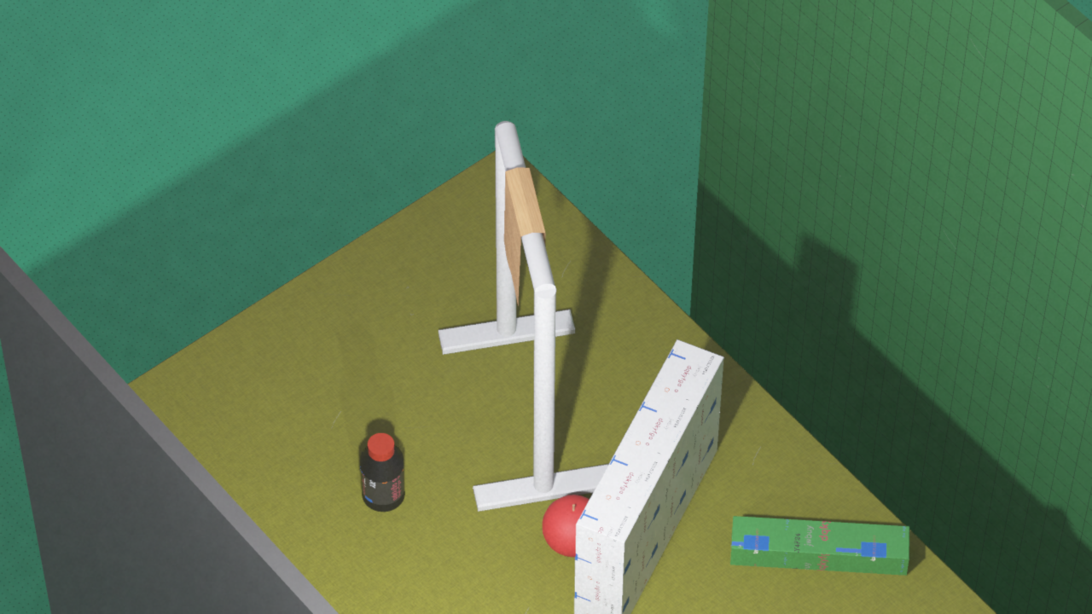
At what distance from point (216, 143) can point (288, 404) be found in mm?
1197

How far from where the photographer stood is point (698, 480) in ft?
14.825

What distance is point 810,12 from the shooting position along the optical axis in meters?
4.756

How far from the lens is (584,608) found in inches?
173.45

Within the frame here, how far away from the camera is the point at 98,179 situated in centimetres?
568.4

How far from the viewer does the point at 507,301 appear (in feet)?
15.037

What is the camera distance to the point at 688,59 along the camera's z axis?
5824 mm

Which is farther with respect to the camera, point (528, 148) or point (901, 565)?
point (528, 148)

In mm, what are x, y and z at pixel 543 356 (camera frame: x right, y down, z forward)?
(-3, 54, 4289)

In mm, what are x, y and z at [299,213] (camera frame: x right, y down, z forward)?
(-356, -135, 5649)

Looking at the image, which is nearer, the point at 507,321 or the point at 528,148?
the point at 507,321

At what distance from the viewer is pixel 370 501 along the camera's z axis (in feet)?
14.751

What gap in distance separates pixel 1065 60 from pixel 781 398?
1.162m

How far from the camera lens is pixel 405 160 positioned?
18.725 ft

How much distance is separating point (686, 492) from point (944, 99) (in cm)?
56.7

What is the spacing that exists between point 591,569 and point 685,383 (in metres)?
0.237

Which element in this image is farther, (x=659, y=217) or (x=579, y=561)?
(x=659, y=217)
